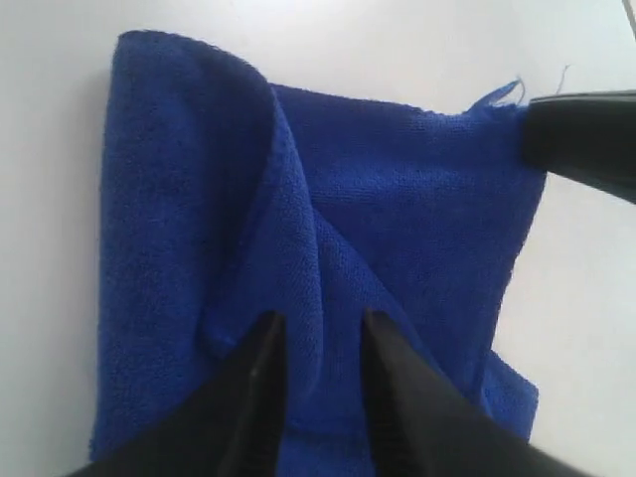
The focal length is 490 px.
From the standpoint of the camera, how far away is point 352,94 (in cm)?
24.8

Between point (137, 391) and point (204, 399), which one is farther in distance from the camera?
point (137, 391)

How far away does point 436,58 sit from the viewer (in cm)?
29.2

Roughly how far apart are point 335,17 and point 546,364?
22.2 centimetres

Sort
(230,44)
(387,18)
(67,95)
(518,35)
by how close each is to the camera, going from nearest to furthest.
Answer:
(67,95), (230,44), (387,18), (518,35)

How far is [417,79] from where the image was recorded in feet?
0.909

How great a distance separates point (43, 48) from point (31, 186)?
0.051 metres

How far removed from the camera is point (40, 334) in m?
0.152

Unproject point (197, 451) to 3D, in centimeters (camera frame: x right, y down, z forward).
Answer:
(-1.9, 3.7, 7.7)

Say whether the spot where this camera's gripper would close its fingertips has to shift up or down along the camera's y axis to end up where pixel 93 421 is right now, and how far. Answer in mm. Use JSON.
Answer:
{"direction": "down", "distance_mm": 32}

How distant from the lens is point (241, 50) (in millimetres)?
219

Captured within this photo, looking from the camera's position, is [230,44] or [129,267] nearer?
[129,267]

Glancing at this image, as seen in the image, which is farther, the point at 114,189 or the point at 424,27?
the point at 424,27

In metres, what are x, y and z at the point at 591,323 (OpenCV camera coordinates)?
(0.174, 0.068, 0.312)

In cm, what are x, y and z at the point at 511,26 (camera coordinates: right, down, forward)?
(13.9, -13.5, 35.1)

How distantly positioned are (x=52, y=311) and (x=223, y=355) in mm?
90

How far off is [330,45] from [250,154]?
0.350 feet

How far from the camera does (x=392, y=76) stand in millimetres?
267

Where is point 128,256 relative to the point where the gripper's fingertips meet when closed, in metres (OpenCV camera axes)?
(-0.060, -0.019, 0.032)

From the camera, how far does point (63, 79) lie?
0.174 m

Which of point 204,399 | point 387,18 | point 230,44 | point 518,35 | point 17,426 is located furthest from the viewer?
point 518,35

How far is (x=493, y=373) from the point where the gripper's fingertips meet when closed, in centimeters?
15.1

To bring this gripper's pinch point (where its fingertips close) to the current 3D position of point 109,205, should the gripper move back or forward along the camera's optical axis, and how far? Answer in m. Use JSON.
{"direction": "forward", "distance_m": 0.036}

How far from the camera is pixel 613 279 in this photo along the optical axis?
1.120ft

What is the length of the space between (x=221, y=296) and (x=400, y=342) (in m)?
0.076

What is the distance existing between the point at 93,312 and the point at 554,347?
24.7 centimetres

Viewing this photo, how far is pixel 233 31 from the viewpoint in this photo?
0.219 meters
